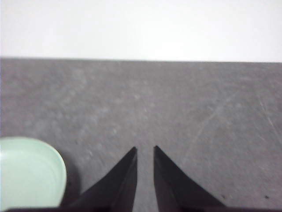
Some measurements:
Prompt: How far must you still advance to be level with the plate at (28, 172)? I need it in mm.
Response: 123

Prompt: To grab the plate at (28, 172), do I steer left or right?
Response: left

